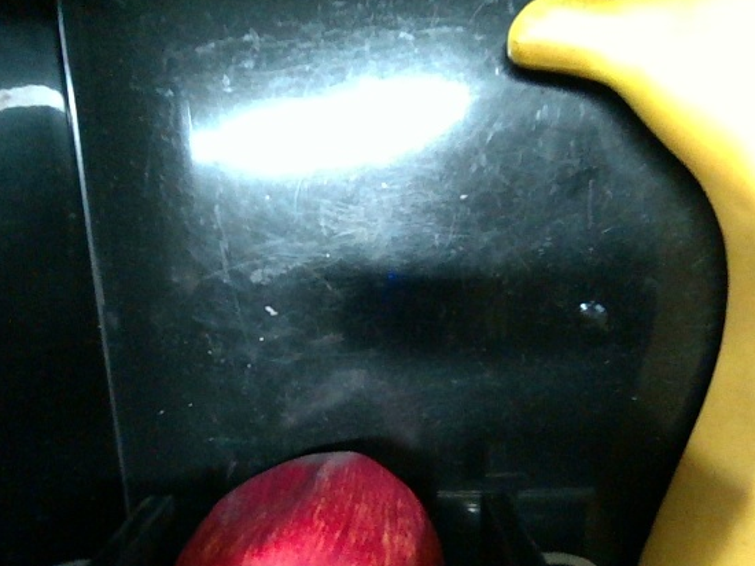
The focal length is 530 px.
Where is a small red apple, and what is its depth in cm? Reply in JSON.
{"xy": [321, 544], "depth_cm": 11.7}
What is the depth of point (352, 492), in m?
0.13
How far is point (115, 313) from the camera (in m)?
0.17
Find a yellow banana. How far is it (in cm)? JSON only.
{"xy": [703, 59], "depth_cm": 11.7}
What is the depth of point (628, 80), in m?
0.12
